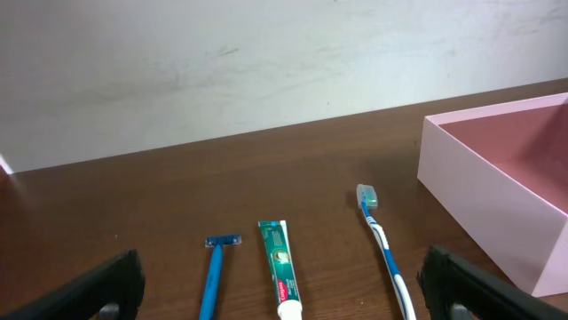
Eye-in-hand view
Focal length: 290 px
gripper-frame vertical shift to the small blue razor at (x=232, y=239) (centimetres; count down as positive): 16.4
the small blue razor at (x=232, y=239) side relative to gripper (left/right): left
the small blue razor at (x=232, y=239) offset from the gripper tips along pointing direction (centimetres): 19.8
